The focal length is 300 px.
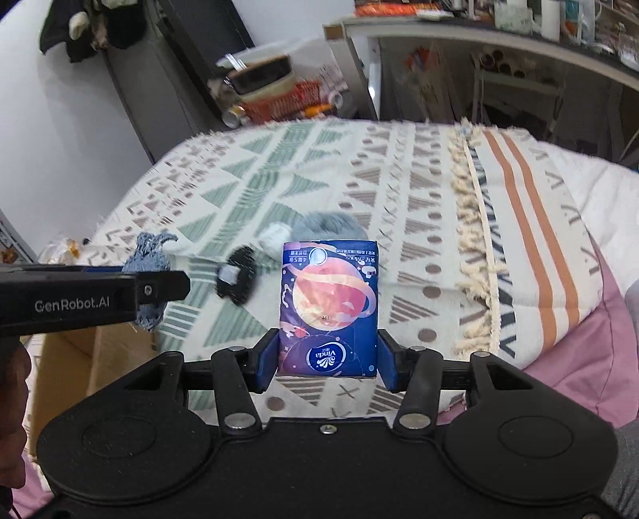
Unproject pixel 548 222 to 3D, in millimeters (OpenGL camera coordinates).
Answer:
(286, 53, -307)

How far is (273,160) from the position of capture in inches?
20.83

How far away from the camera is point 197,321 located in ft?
1.06

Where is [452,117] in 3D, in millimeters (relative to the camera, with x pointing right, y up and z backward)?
(373, 436, -762)

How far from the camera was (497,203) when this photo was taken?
355 mm

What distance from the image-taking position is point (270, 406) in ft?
0.81

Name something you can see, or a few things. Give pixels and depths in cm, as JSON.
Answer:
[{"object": "glossy blue tissue packet", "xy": [328, 310], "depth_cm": 13.2}]

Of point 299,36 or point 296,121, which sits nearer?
point 296,121

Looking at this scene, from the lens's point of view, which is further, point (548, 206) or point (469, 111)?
point (469, 111)

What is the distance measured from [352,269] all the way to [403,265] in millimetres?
200

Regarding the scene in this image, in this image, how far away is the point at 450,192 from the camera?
392 mm

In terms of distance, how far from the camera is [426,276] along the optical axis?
1.007 ft

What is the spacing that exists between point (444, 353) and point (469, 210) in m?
0.20

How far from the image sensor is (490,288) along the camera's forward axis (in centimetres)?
26.0

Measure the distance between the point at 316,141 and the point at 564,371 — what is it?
0.54 meters

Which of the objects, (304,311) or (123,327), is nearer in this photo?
(304,311)

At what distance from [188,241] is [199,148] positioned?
346 millimetres

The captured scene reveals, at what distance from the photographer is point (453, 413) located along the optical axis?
21.6 centimetres
